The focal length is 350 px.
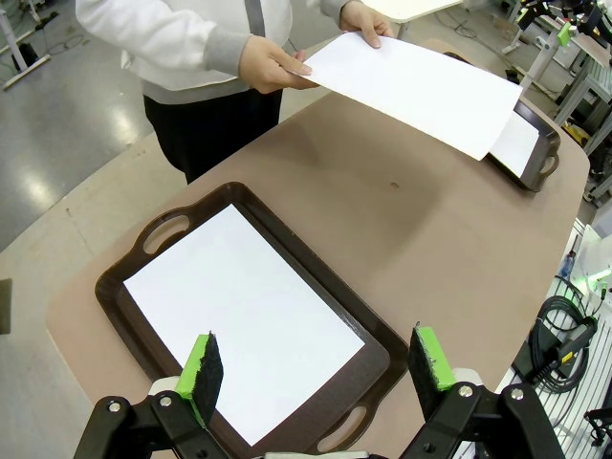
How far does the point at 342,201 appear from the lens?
22.60 inches

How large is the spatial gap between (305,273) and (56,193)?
1686 mm

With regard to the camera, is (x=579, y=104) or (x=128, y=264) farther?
(x=579, y=104)

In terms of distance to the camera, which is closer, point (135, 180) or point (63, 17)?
point (135, 180)

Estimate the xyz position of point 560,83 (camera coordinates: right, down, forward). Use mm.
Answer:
(2451, -1440, 2438)

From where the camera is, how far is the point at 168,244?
19.81 inches

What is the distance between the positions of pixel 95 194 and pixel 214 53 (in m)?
1.42

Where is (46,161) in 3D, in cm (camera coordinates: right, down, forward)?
(-151.5, -42.5, 158.9)

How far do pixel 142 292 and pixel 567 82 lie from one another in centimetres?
384.4

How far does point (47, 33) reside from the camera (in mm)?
2224

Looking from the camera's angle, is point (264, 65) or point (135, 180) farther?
point (135, 180)

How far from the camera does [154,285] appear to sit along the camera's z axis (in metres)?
0.47

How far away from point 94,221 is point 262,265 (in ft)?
4.45

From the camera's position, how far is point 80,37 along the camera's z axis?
2.17m

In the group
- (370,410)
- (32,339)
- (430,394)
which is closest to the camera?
(430,394)

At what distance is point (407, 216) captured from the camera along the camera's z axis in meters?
0.57

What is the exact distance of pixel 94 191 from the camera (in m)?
1.53

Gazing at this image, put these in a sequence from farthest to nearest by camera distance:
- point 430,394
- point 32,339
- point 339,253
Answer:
point 32,339 → point 339,253 → point 430,394

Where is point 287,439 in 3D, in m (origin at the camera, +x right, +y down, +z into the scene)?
(-0.024, 0.269, 0.397)

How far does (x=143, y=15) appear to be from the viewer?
410 mm

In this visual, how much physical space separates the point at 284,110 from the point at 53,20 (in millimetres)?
2964

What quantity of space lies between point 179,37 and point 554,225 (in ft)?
2.58

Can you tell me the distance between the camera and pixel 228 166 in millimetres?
585
